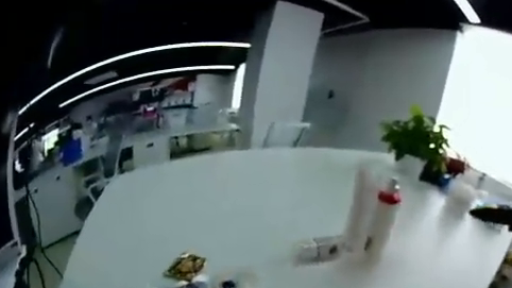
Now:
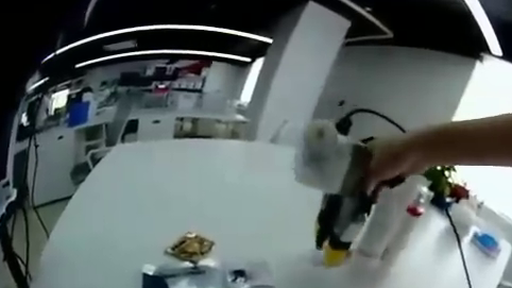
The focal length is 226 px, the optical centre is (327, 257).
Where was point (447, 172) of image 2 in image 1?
[441, 149]
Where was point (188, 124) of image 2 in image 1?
[184, 140]
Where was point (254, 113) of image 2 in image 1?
[245, 119]
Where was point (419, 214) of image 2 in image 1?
[397, 201]
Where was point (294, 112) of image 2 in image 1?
[285, 111]
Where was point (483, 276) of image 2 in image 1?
[487, 252]
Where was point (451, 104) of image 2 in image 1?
[439, 79]
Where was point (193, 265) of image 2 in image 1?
[188, 282]
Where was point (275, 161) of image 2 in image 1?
[265, 166]
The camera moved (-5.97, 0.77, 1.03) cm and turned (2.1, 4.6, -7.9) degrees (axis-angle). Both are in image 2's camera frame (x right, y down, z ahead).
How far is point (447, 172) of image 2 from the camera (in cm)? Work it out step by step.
Same point in image 1: (441, 149)
Lens distortion: too large to triangulate
Estimated depth ≈ 95.3 cm
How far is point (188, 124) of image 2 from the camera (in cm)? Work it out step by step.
Same point in image 1: (184, 140)
Lens distortion: too large to triangulate
Estimated depth ≈ 324.9 cm
